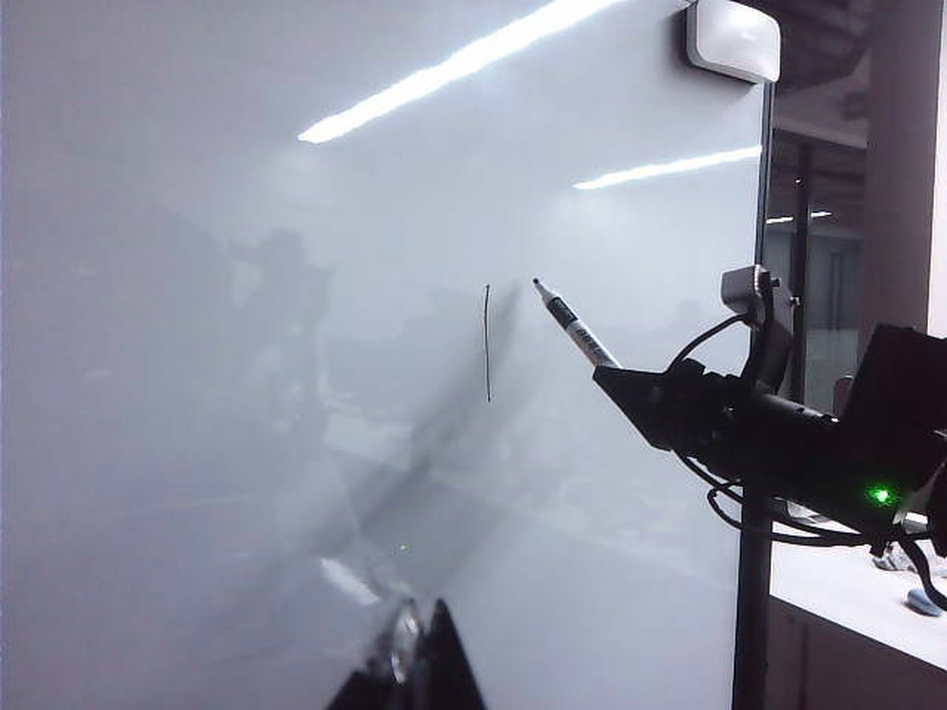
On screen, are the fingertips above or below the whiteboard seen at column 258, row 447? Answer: below
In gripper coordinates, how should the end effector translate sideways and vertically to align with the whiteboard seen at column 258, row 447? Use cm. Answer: left by 14.8 centimeters and down by 19.6 centimeters
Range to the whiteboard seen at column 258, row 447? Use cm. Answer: 45.6 centimeters
